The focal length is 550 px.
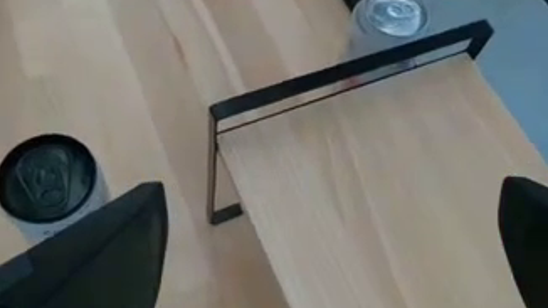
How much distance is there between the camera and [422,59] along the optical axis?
0.361 metres

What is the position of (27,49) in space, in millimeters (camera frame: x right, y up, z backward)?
(-234, 99, -516)

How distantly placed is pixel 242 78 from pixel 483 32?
239mm

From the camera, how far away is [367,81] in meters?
0.367

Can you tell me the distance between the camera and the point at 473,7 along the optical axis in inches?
67.66

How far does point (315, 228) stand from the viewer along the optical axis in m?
0.318

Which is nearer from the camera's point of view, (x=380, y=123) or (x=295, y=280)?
(x=295, y=280)

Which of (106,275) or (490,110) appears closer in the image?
(106,275)

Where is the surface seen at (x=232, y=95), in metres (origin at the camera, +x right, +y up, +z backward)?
(-0.039, 0.057, -0.522)

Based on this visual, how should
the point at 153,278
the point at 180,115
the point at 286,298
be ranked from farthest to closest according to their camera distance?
the point at 180,115
the point at 286,298
the point at 153,278

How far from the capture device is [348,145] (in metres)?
0.345

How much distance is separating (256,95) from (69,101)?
9.93 inches

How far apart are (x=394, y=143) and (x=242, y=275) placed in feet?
0.579

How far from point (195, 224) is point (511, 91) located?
4.546ft

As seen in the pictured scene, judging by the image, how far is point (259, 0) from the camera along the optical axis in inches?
22.69

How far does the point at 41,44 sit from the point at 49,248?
499mm

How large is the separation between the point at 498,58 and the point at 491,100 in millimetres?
1399

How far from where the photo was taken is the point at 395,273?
0.312 metres

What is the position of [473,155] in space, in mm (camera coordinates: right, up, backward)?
(128, -1, -352)

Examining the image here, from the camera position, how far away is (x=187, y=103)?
0.512 m

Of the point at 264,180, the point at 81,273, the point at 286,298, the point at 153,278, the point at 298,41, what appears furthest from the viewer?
the point at 298,41

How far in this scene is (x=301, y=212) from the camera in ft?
1.055
